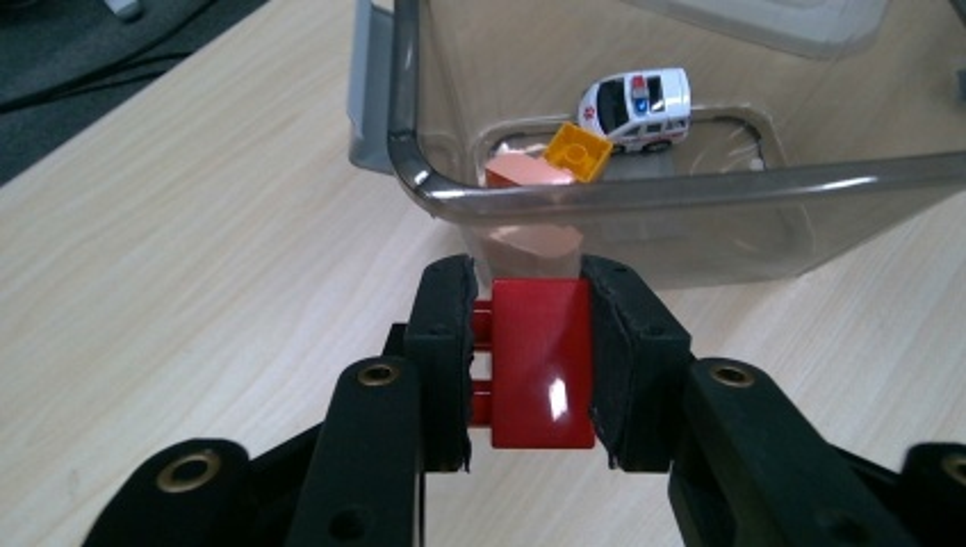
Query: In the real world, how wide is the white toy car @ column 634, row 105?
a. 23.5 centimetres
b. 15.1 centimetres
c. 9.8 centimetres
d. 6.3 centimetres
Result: d
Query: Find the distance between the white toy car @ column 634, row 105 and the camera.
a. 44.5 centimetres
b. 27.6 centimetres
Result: b
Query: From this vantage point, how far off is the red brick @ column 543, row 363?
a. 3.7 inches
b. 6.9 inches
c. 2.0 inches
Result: a
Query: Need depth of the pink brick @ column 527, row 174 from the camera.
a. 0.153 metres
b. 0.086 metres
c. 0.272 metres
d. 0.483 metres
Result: c
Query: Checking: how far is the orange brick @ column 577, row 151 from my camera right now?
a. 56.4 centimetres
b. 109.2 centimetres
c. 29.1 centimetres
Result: c
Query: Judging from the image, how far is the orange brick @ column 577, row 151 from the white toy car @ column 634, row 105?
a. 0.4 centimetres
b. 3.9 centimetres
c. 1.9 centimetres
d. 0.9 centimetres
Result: b
